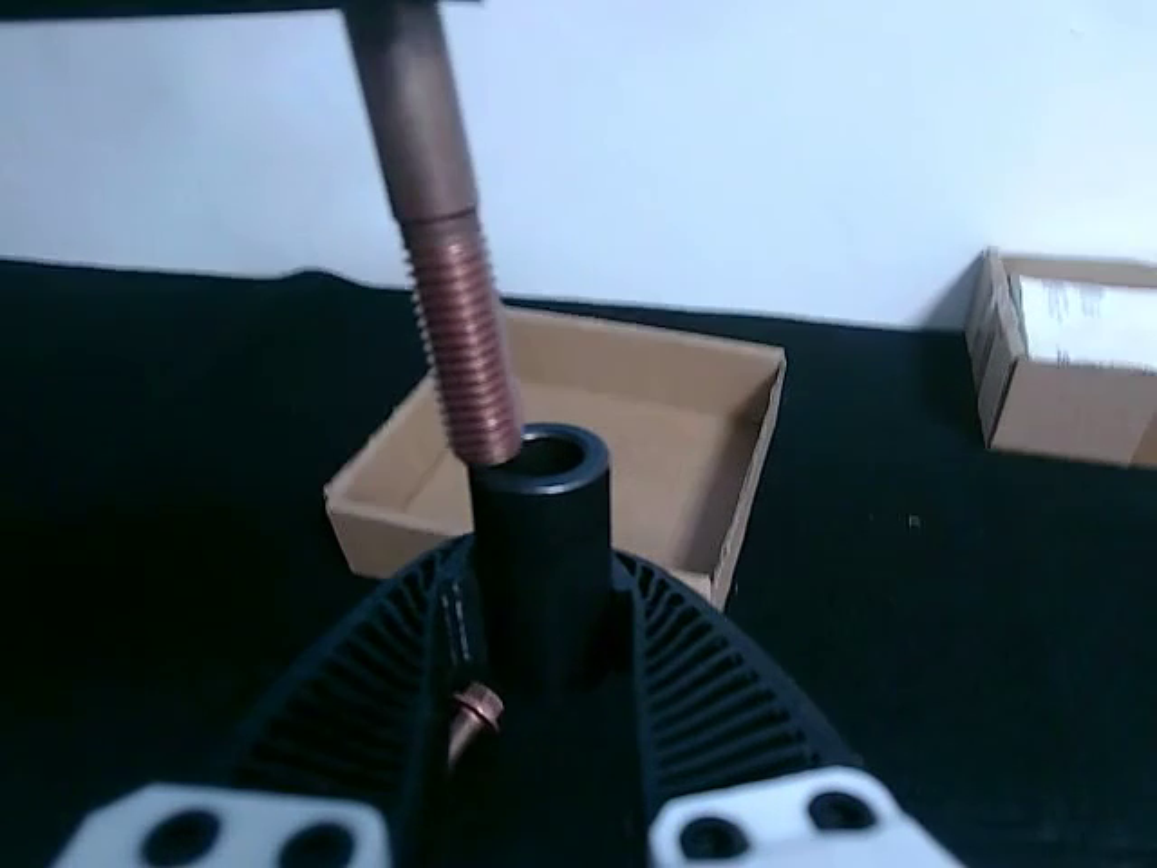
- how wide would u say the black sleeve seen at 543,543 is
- approximately 1.9 centimeters
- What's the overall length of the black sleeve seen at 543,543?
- approximately 3.9 centimeters
